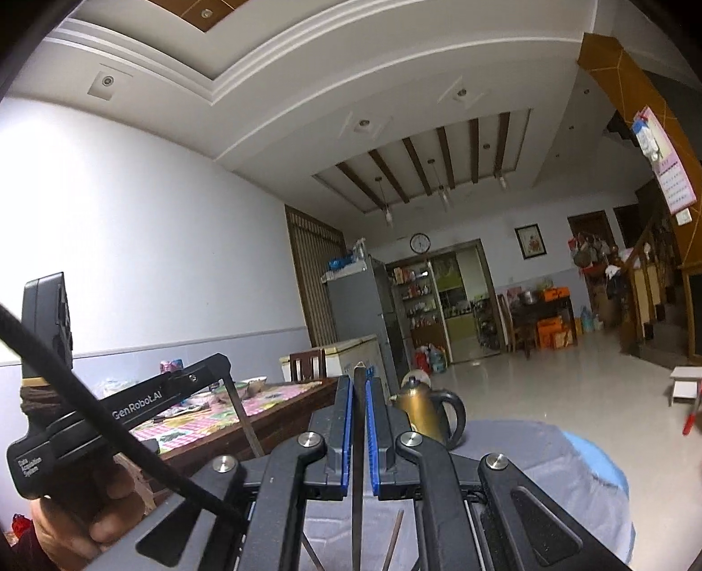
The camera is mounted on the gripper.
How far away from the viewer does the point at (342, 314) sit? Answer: Looks like 337.5 centimeters.
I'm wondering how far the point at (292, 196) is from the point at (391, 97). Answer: Close to 170.8 centimeters.
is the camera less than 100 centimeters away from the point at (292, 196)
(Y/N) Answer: N.
